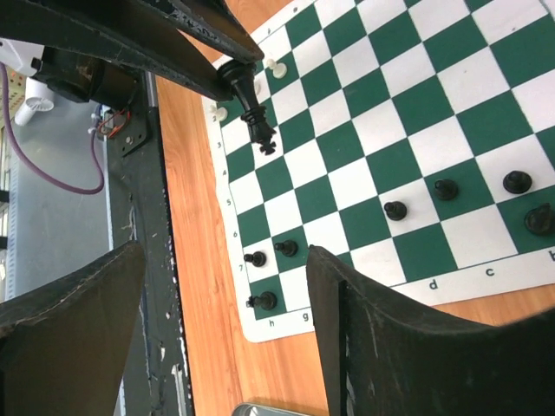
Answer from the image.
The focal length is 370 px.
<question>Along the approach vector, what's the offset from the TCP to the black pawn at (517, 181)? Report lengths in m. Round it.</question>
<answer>0.09 m</answer>
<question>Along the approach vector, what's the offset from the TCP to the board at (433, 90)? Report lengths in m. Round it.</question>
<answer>0.18 m</answer>
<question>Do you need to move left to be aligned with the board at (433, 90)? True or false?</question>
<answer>false</answer>
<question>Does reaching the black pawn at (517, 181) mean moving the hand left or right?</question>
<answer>right</answer>
